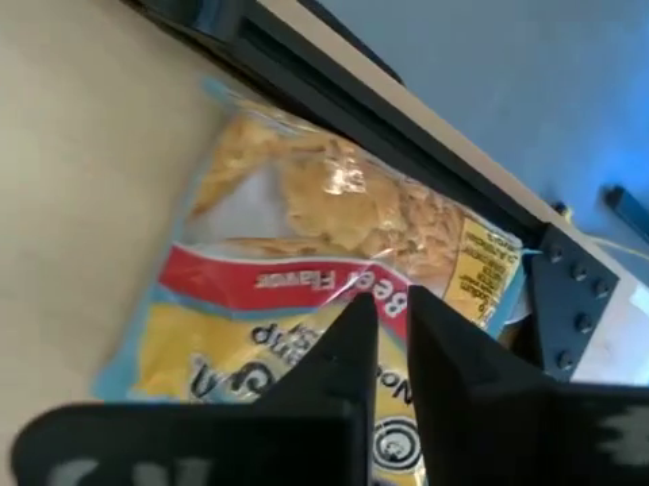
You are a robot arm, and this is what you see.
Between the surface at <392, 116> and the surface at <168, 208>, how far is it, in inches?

3.3 inches

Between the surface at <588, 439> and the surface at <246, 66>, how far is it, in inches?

5.2 inches

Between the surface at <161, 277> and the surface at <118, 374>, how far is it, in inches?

1.4 inches

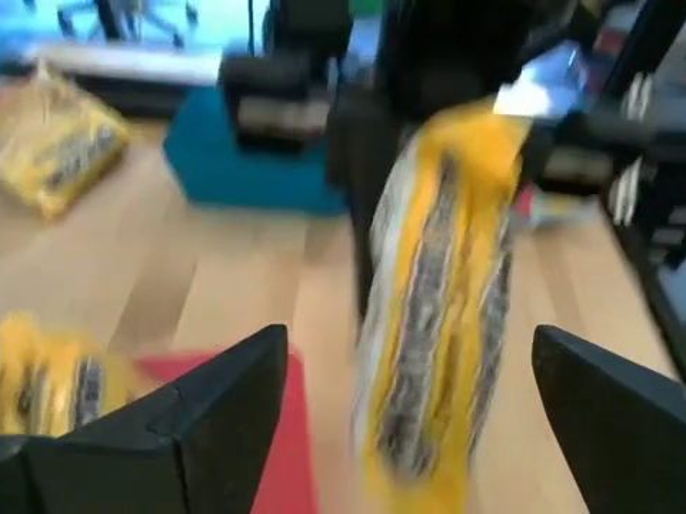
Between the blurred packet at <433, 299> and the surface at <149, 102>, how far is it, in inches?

21.7 inches

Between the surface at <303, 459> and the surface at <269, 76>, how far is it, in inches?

9.9 inches

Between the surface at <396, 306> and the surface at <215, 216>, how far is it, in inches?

14.7 inches

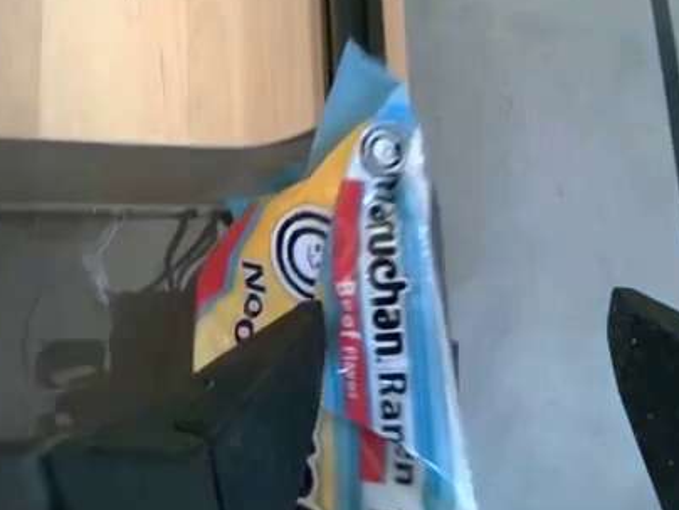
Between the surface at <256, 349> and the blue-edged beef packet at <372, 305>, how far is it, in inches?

1.2 inches

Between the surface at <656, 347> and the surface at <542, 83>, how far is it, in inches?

45.5 inches

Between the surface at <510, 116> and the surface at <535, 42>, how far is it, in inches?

7.4 inches

